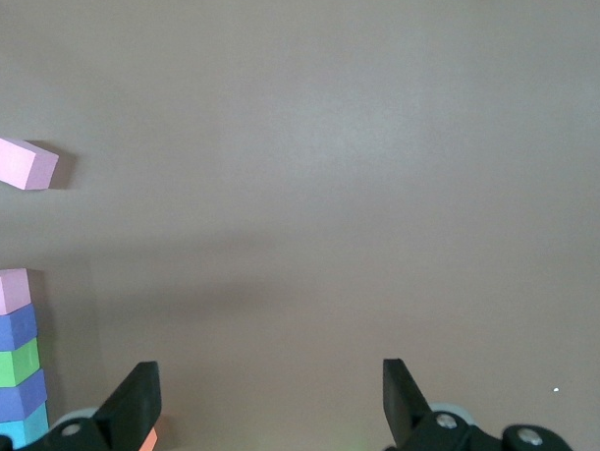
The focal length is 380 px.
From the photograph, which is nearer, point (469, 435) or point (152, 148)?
point (469, 435)

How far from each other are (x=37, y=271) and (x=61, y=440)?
26.26 inches

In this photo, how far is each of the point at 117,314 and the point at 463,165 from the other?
651 millimetres

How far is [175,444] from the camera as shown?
69.4cm

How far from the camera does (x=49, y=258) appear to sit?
640 mm

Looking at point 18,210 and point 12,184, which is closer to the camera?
point 12,184

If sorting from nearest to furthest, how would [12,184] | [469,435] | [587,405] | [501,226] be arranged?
1. [469,435]
2. [12,184]
3. [501,226]
4. [587,405]

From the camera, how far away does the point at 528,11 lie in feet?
2.040

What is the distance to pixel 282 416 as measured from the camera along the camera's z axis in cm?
69.4

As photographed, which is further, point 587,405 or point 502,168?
point 587,405

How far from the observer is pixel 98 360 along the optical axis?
2.185ft

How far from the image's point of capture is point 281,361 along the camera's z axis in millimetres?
681

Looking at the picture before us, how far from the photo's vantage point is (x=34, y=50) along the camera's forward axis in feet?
1.963

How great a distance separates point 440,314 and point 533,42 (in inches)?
19.18

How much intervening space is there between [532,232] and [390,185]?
27.2 cm

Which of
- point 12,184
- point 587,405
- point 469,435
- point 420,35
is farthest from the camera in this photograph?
point 587,405

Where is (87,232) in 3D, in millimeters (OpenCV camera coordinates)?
(-359, 12, 637)

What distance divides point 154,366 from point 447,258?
607 mm

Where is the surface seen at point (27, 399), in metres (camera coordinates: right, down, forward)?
(-0.453, 0.290, 0.625)

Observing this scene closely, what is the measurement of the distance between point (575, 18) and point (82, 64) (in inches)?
31.82

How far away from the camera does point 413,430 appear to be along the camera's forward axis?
10.9 cm

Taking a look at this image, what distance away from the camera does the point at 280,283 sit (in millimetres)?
663

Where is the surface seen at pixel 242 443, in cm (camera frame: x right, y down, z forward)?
(-10.7, 40.4, 69.8)
